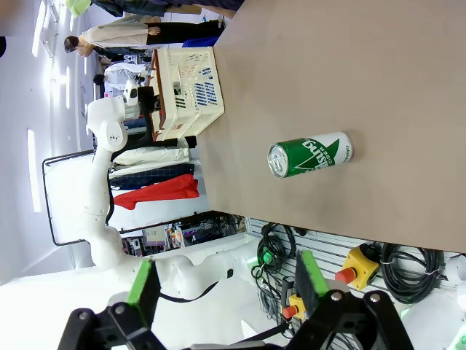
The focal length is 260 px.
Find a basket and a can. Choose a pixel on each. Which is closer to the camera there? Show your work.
Basket: at (183, 76), depth ≈ 80.1 cm
Can: at (293, 157), depth ≈ 34.7 cm
Comparison: 34.7 < 80.1
Answer: can
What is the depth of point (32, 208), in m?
2.61
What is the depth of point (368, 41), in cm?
31.0
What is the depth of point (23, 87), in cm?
259.9
